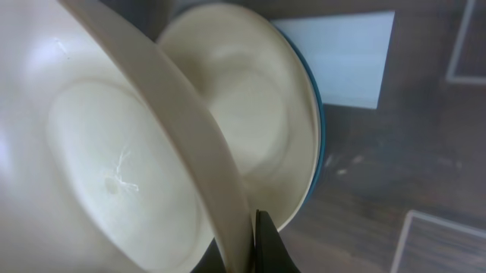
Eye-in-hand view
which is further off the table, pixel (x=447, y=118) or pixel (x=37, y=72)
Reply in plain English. It's pixel (x=37, y=72).
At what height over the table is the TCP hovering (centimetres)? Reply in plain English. I'd estimate 15.8 cm.
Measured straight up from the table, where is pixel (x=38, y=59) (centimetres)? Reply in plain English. It's 17.8 cm up.
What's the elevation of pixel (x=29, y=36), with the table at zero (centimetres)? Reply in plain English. It's 18.1 cm up.
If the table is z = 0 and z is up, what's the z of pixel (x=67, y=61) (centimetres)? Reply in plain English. It's 17.1 cm up.
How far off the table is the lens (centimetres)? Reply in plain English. The camera is at 23.2 cm.
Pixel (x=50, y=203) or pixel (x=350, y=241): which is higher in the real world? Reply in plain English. It's pixel (x=50, y=203).
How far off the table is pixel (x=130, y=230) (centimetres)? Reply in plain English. Its height is 15.4 cm.
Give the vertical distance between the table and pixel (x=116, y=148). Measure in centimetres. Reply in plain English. It's 15.9 cm up.
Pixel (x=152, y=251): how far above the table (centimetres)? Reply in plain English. Its height is 14.9 cm.
